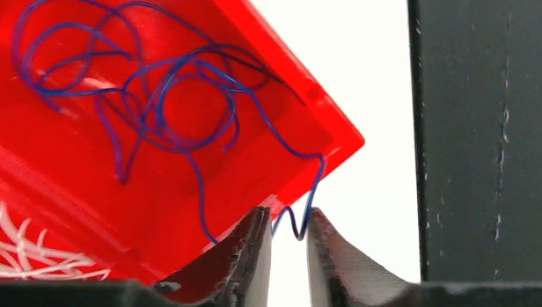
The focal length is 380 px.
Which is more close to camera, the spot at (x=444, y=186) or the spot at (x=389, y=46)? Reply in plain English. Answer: Of the spot at (x=444, y=186) and the spot at (x=389, y=46), the shallower in depth is the spot at (x=389, y=46).
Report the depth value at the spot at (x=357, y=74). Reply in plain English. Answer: Along the camera's viewing axis, the spot at (x=357, y=74) is 24.2 centimeters out.
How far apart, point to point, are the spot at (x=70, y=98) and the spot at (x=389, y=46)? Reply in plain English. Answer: A string stretched from the spot at (x=70, y=98) to the spot at (x=389, y=46) would measure 19.1 centimeters.
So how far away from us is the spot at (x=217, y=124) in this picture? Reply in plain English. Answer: In this image, the depth of the spot at (x=217, y=124) is roughly 24.2 centimeters.
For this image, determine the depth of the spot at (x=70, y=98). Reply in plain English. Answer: The image puts the spot at (x=70, y=98) at a depth of 22.4 centimeters.
